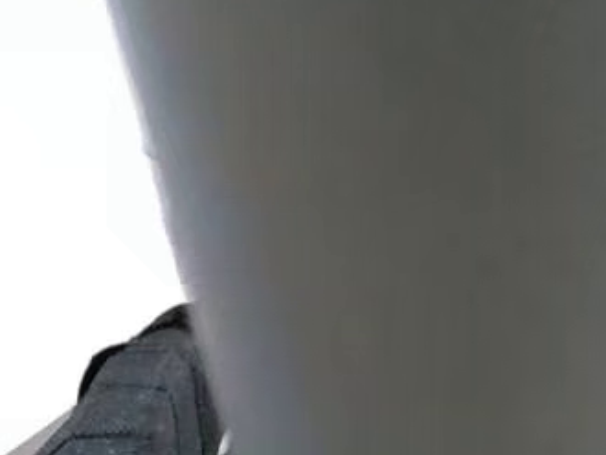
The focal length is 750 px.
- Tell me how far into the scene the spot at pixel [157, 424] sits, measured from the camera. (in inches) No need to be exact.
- About 3in from the camera.
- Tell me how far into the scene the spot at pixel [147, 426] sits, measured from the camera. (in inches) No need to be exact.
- About 3in from the camera.
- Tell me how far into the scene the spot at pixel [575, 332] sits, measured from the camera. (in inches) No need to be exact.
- About 2in from the camera.
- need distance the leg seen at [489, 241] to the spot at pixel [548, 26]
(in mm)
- Around 12mm, point to point.
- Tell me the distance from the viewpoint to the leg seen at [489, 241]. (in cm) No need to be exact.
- It's about 4cm away.
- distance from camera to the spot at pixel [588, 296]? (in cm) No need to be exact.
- I'd say 4cm.
